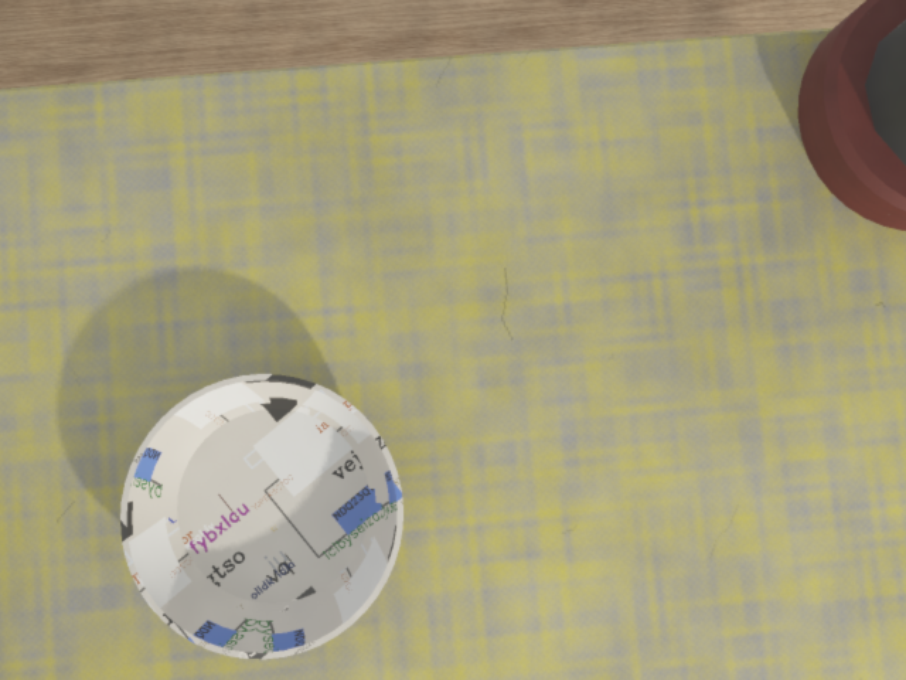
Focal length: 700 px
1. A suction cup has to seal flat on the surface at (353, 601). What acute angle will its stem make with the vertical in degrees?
~66 deg
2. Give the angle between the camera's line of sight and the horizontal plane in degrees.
~85 deg
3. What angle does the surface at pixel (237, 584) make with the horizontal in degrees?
~0 deg
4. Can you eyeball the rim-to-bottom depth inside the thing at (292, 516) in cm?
~1.8 cm
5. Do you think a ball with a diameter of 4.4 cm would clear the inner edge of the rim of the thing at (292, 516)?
yes
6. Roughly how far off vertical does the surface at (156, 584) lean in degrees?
~21 deg
